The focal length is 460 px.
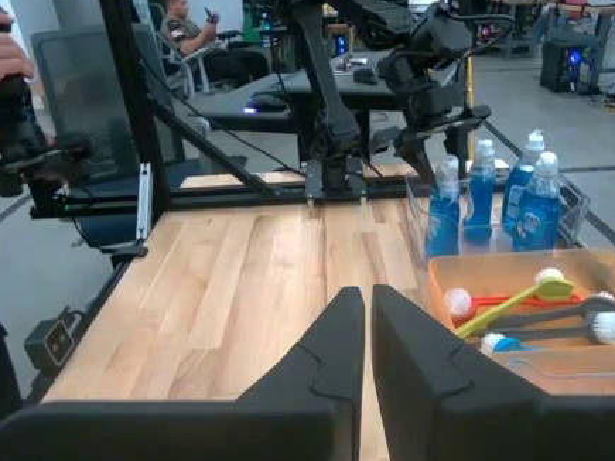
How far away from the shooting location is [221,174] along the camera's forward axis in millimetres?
1110

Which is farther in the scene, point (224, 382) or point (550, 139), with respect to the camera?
point (550, 139)

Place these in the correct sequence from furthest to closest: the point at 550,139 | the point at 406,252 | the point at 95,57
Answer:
the point at 550,139 > the point at 95,57 > the point at 406,252

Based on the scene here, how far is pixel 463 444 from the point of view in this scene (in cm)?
5.3

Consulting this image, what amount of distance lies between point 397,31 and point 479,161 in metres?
0.23

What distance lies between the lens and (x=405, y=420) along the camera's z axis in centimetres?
7.6

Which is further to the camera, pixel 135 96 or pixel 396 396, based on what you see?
pixel 135 96

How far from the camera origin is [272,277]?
0.73m

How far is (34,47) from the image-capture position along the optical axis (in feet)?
5.61

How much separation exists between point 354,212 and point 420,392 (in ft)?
2.73

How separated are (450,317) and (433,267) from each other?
7.5 centimetres

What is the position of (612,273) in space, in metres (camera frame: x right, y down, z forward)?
(0.404, 0.057, 0.590)

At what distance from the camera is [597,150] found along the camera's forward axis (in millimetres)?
3270

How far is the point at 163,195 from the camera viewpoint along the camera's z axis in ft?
3.12

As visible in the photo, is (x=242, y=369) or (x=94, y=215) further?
(x=94, y=215)

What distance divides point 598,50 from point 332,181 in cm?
489.3

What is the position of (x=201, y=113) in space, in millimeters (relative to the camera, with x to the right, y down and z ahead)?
(-323, -357, 1417)

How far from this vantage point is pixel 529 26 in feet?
18.88

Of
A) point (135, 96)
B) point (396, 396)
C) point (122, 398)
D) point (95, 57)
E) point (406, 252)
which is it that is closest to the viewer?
point (396, 396)

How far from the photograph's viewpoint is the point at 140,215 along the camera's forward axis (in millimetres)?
879

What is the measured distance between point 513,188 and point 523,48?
6.25 meters

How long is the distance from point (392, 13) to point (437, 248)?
35.8cm

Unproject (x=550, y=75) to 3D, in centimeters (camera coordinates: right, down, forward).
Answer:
(259.2, -164.8, 476.4)
